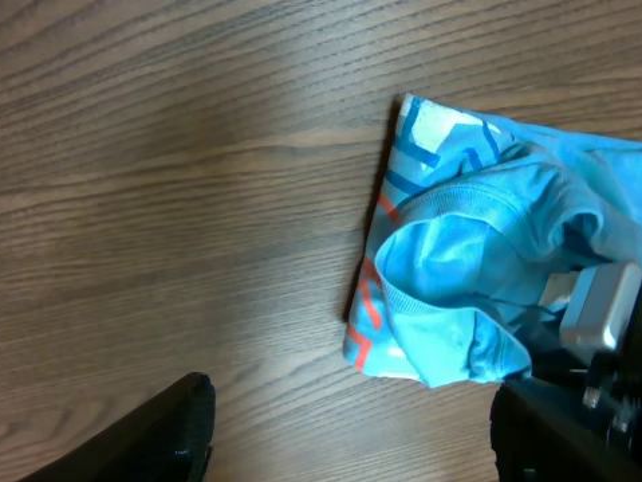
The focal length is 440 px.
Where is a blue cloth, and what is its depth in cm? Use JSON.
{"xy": [518, 202], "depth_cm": 25.9}
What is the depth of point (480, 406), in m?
0.39
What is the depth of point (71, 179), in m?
0.27
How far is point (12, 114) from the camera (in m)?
0.25
